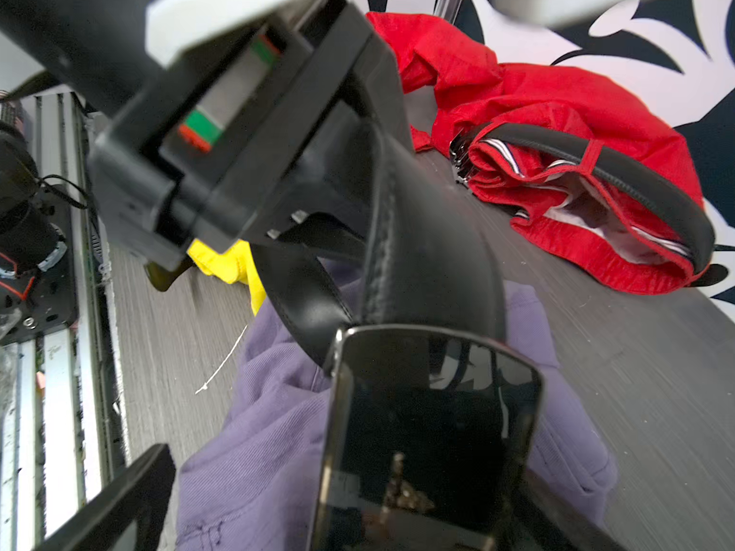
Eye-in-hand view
Pixel 518,51 has a depth from the camera of 0.638 m.
distance from pixel 518,51 to pixel 200,126 is roughly 0.751 m
Of pixel 157,141 and pixel 624,166, the one nearer the lens is pixel 157,141.
The camera sees pixel 396,16 at a depth of 0.485 m.
The estimated depth of pixel 690,514 from the camera is 0.326 m.
The camera is separated from pixel 610,501 by 0.318 m.
distance from pixel 610,501 to pixel 690,514 is roughly 0.073 m
Measured in 3D, the distance from pixel 624,166 to pixel 157,141 is 0.422 m.
